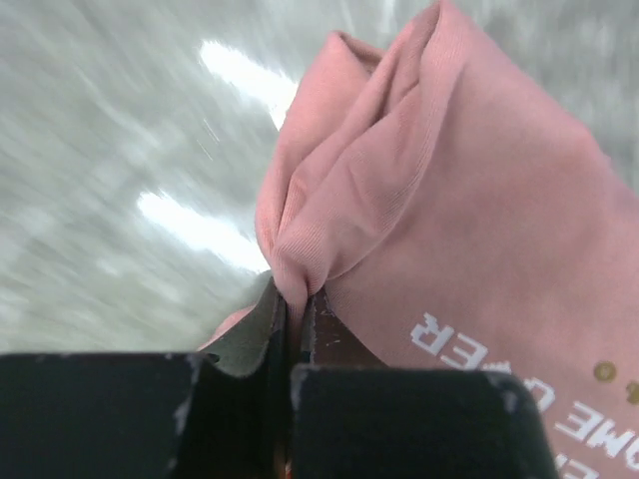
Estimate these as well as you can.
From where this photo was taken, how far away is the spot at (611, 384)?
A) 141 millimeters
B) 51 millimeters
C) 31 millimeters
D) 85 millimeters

A) 141 millimeters

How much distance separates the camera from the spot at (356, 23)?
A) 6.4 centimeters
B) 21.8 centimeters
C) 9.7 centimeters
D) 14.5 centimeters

D) 14.5 centimeters

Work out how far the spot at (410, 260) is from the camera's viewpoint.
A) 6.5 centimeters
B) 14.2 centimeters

B) 14.2 centimeters

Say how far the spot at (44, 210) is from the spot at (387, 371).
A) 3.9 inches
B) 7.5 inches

B) 7.5 inches

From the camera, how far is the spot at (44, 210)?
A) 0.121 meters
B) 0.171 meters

B) 0.171 meters

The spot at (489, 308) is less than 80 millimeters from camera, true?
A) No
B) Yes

A) No

